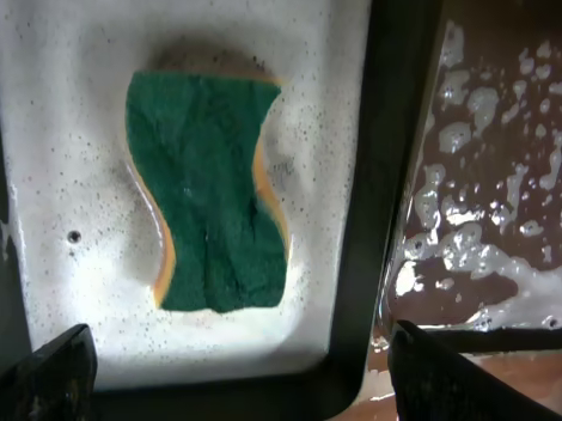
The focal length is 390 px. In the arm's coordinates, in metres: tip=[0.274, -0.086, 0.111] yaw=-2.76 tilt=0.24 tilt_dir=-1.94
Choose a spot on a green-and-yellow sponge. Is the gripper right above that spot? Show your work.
Green-and-yellow sponge: at (209, 194)
Spot straight below the gripper: (214, 224)
Offset right in the image ~ -0.002 m
Offset up in the image ~ 0.015 m
Image right, in the arm's axes = (cos(yaw), sin(yaw)) = (cos(-2.76), sin(-2.76)) = (-0.928, -0.372)
Image up, in the arm's axes = (-sin(yaw), cos(yaw)) = (0.372, -0.928)
Move = offset right * image right + offset up * image up = -0.002 * (-0.928, -0.372) + 0.015 * (0.372, -0.928) = (0.007, -0.013) m
Target = tip + move = (0.274, -0.086) + (0.007, -0.013) = (0.281, -0.099) m
Distance to move = sqrt(0.007**2 + (-0.013)**2) = 0.015 m
Lined up (within 0.02 m)? 0.015 < 0.02, so yes
